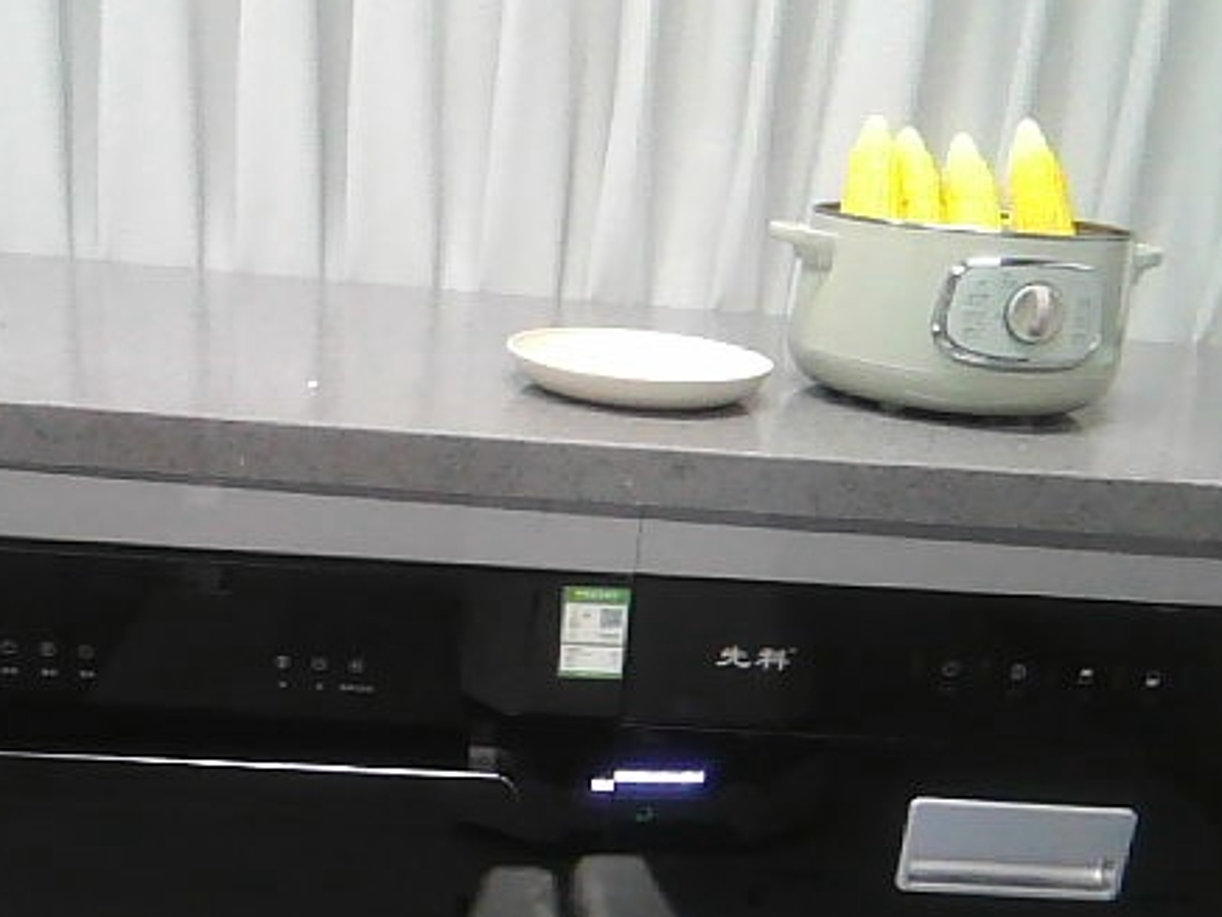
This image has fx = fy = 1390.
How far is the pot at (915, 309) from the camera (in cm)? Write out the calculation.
Physical size ≈ 23.3 cm
Edge pixels: (793, 299), (1123, 326)
Size in pixels = √((1123 − 793)² + (326 − 299)²) = 331 px
Distance = focal length × physical size / size in pixels = 1390 × 23.3 / 331 = 97.8 cm
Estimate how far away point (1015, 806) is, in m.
0.991
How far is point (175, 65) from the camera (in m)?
1.382
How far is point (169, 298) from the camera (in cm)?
125.6
